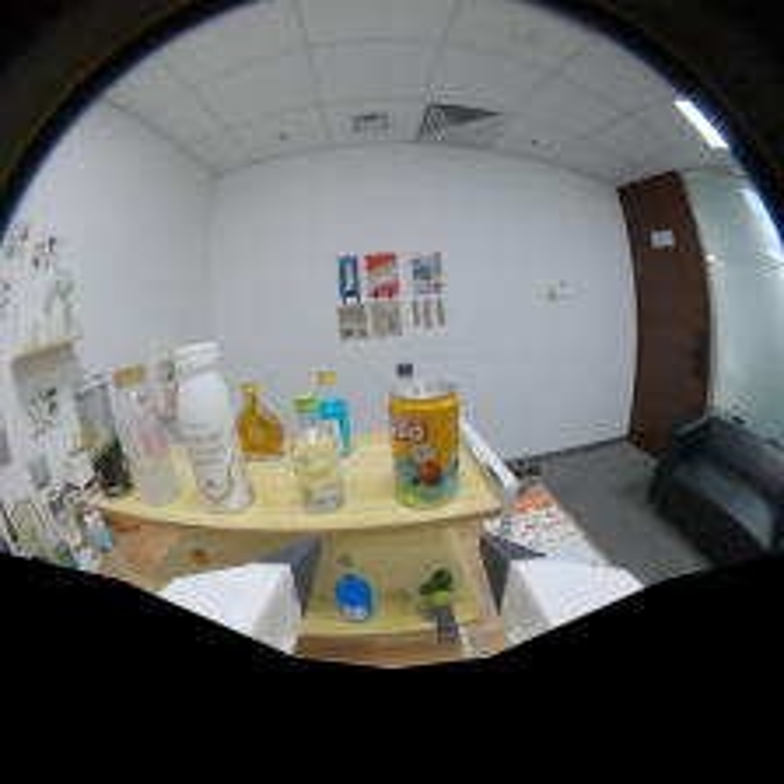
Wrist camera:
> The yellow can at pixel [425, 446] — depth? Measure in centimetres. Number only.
21.9
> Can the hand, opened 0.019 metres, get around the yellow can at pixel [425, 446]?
no
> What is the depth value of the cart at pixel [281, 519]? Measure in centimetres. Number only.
22.8
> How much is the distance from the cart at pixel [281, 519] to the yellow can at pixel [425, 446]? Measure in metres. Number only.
0.134
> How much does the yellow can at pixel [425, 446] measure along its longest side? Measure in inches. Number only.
3.9
